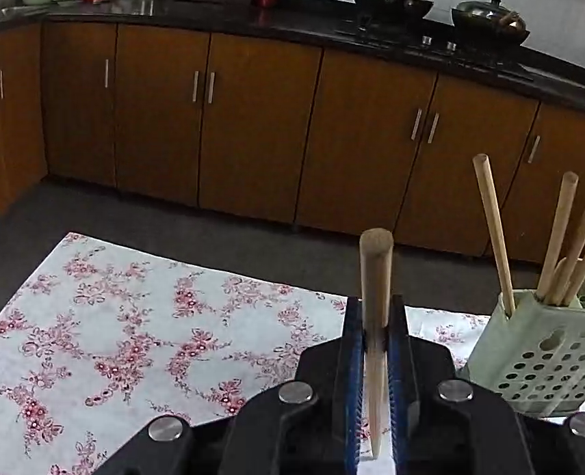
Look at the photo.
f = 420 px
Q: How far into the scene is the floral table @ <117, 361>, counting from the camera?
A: 32.6 cm.
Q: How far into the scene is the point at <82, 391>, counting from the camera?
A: 29.3 cm.
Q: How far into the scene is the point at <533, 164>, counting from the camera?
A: 129.0 cm.
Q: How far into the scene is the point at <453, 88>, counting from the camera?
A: 120.7 cm.
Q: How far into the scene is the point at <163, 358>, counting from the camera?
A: 34.0 cm.
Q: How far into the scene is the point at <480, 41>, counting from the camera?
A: 129.9 cm.
